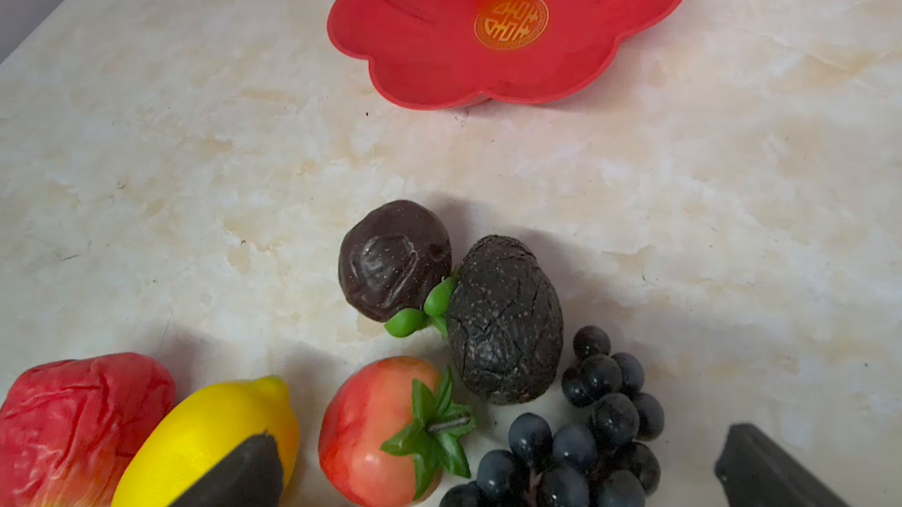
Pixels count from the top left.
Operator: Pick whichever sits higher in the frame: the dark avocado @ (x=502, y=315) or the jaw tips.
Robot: The dark avocado @ (x=502, y=315).
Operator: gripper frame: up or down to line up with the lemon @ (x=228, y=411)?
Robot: Down.
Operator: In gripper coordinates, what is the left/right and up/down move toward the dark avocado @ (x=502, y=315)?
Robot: 0.1 centimeters left / 4.5 centimeters down.
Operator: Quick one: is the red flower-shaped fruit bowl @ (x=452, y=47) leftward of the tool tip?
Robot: Yes.
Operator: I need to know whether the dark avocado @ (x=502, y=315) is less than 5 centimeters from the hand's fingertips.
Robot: No.
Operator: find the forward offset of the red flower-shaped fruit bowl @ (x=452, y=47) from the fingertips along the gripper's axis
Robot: 31.3 centimeters.
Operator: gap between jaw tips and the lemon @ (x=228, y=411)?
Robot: 17.1 centimeters.
